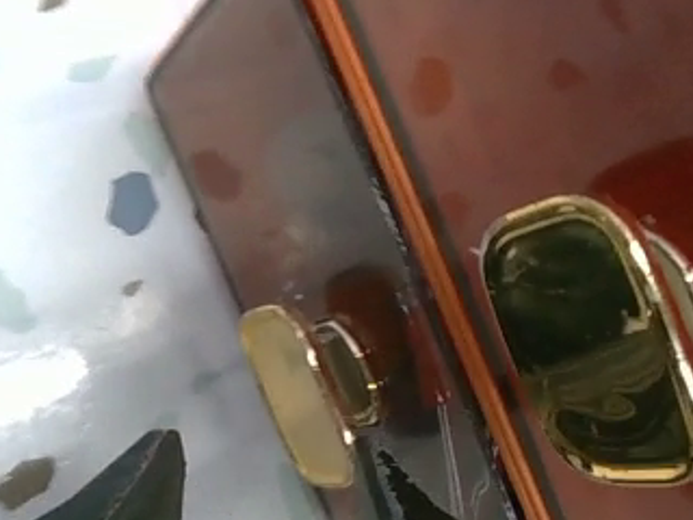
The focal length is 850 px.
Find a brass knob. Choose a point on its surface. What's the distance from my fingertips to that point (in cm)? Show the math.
Where the fingertips would meet: pixel (266, 454), depth ≈ 14.8 cm
Brass knob: pixel (605, 317), depth ≈ 10.5 cm
Forward = object depth - fingertip depth = 10.5 - 14.8 = -4.3 cm
Right of the fingertips ≈ 4.5 cm
Down from the fingertips ≈ -2.4 cm
Total distance = sqrt(forward^2 + right^2 + down^2) = sqrt((-4.3)^2 + 4.5^2 + (-2.4)^2) = 6.7 cm
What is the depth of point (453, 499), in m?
0.164
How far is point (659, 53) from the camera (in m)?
0.099
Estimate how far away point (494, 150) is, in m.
0.126
